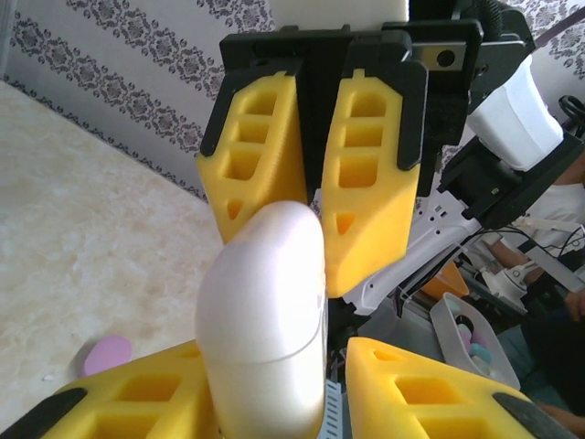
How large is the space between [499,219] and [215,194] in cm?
40.2

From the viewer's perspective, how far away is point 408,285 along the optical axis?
0.849m

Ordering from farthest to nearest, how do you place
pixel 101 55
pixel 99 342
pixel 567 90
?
pixel 101 55 → pixel 567 90 → pixel 99 342

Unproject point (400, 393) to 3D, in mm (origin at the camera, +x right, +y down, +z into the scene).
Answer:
(21, 31, 64)

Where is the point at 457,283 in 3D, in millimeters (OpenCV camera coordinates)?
(485, 171, 1013)

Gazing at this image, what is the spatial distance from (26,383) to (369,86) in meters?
0.425

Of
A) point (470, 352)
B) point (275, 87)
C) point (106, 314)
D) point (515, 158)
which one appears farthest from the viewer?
point (470, 352)

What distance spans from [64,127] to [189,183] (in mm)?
263

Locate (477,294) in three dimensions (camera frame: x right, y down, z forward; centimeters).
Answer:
(68.1, 25.8, 127.1)

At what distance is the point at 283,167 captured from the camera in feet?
0.378

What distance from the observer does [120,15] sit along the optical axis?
664mm

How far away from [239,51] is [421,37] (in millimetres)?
67

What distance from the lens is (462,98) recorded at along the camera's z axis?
5.36 inches

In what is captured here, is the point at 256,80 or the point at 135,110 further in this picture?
the point at 135,110

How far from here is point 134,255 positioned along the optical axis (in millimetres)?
546

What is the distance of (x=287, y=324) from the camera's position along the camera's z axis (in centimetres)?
5.8

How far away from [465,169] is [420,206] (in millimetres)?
67

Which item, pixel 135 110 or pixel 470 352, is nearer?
pixel 135 110

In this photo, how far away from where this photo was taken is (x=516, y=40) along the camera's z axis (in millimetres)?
203

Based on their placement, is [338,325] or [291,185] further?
[338,325]

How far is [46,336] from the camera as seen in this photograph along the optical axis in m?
0.395

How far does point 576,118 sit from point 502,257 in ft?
2.595

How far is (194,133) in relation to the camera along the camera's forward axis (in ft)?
2.488
